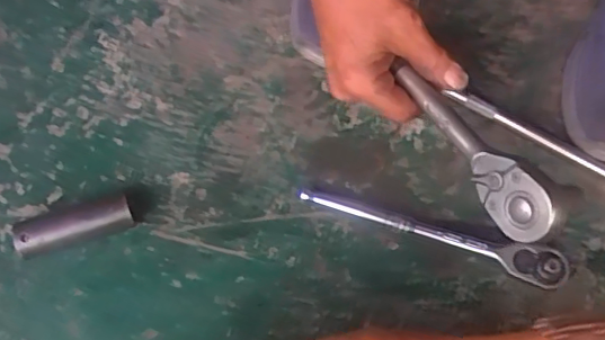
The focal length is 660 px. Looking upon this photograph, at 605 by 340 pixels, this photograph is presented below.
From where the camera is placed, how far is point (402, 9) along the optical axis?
0.42 metres

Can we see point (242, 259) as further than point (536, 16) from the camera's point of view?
No

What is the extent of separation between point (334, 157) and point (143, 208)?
0.491 feet

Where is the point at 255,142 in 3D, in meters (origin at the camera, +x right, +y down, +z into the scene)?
(-0.038, -0.022, 0.523)

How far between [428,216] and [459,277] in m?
0.05

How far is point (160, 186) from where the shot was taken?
1.655 ft

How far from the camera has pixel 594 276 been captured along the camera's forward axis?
18.72 inches

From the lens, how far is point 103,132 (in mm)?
529

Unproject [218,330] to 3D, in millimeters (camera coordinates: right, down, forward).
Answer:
(-58, 111, 461)

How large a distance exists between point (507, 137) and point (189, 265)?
27.1 centimetres

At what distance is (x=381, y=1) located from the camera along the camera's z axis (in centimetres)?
42.7

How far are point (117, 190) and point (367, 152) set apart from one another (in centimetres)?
19.3

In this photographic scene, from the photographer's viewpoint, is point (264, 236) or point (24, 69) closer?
point (264, 236)

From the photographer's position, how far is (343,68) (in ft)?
1.44

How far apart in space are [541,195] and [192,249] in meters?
0.25

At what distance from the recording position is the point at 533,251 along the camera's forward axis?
46.2 centimetres

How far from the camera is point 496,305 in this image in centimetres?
46.7

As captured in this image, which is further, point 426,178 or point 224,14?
point 224,14

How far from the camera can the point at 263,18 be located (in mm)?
571

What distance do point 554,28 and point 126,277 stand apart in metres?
0.41

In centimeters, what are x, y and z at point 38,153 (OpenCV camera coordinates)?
(-20.7, -1.3, 52.2)
